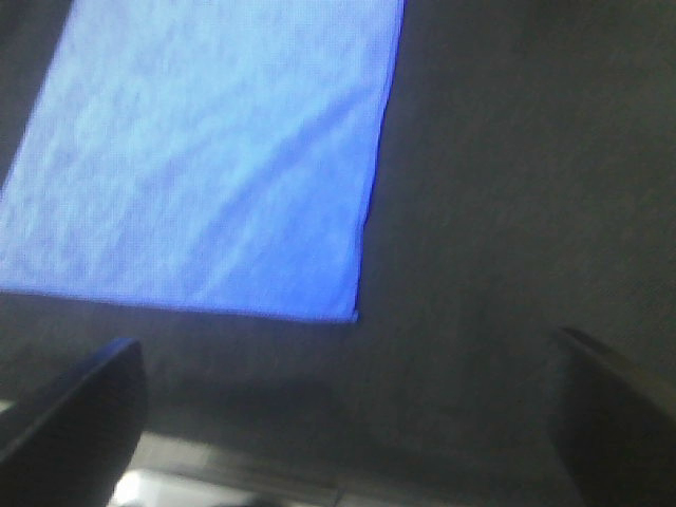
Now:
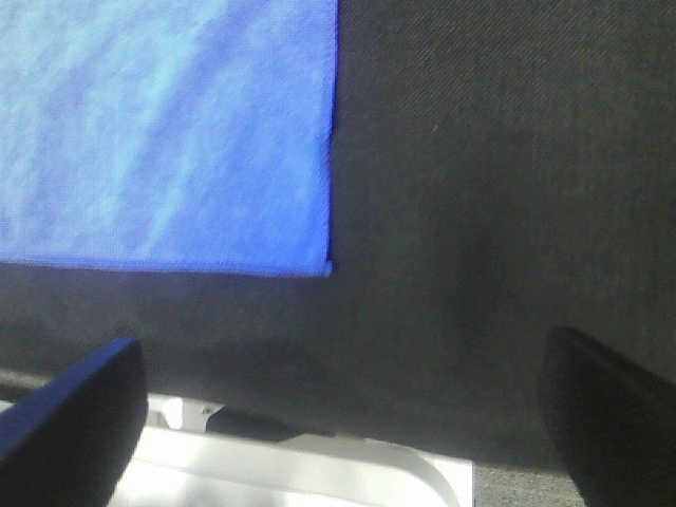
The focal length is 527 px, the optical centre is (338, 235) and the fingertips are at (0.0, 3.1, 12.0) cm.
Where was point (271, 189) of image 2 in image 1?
[314, 255]
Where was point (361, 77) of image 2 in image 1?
[392, 185]
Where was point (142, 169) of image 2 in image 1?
[211, 234]
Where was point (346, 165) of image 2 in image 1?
[375, 243]
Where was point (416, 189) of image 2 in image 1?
[428, 265]
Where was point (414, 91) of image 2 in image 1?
[431, 197]
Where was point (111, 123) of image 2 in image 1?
[192, 200]
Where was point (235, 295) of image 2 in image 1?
[271, 337]
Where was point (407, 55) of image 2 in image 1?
[427, 173]
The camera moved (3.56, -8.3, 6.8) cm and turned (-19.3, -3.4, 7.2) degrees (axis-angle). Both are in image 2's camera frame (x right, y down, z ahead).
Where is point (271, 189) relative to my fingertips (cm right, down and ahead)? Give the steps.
Match in image 1: (314, 255)
Lens distortion: small
With the camera's turn undone = (314, 255) rotated by (19.3, 3.4, -7.2) degrees = (336, 74)
Shift in y = 74 - 189 = -115 px
Pixels from centre = 74 - 235 = -161 px
Depth = (focal length × move down - pixels from centre × move ahead) / shift = (527 × (-8.3) - (-161) × 6.8) / (-115) = (-4374.1 - (-1094.8)) / (-115) = -3279.3 / (-115) = 28.5 cm
Right of the camera = (x - centre x) × depth / focal length = (271 - 338) × 28.5 / 527 = -3.6 cm
Down from the camera = (y - centre y) × depth / focal length = (189 - 235) × 28.5 / 527 = -2.5 cm
From the fingertips = (right, down, depth) - fingertips = (-3.6, -2.5, 28.5) - (0.0, 3.1, 12.0) = (-3.6, -5.6, 16.5) cm
Would closing now pinch that exact spot? no
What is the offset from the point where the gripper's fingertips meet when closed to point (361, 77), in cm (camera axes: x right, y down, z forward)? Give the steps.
Match in image 1: (392, 185)
Lens distortion: small
With the camera's turn undone = (392, 185) rotated by (19.3, 3.4, -7.2) degrees = (412, -18)
Shift in y = -18 - 77 = -95 px
Pixels from centre = -18 - 235 = -253 px
Depth = (focal length × move down - pixels from centre × move ahead) / shift = (527 × (-8.3) - (-253) × 6.8) / (-95) = (-4374.1 - (-1720.4)) / (-95) = -2653.7 / (-95) = 27.9 cm
Right of the camera = (x - centre x) × depth / focal length = (361 - 338) × 27.9 / 527 = 1.2 cm
Down from the camera = (y - centre y) × depth / focal length = (77 - 235) × 27.9 / 527 = -8.4 cm
From the fingertips = (right, down, depth) - fingertips = (1.2, -8.4, 27.9) - (0.0, 3.1, 12.0) = (1.2, -11.5, 15.9) cm
Would closing now pinch that exact spot? no
